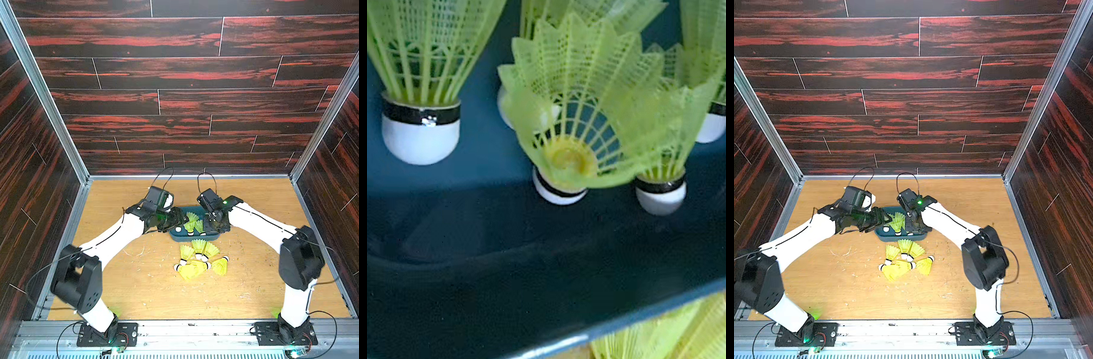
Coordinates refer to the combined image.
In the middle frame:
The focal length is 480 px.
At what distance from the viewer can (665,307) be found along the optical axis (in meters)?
0.204

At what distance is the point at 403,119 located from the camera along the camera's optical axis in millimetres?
189

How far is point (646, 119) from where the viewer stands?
0.647 feet

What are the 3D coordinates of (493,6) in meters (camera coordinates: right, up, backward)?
(-0.017, 0.058, -0.181)

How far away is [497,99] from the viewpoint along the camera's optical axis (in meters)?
0.225

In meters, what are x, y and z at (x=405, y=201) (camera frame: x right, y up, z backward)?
(-0.053, -0.007, -0.217)

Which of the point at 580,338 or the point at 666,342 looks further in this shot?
the point at 666,342

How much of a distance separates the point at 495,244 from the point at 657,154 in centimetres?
8.3

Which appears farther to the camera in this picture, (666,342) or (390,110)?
(666,342)

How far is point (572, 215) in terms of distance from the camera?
0.247 meters

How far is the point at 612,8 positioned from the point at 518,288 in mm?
118

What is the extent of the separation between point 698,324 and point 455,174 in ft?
0.468

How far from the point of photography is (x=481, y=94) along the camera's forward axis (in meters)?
0.223

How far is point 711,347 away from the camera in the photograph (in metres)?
0.253

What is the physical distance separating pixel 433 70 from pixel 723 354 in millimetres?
200

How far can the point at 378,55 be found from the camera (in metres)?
0.181
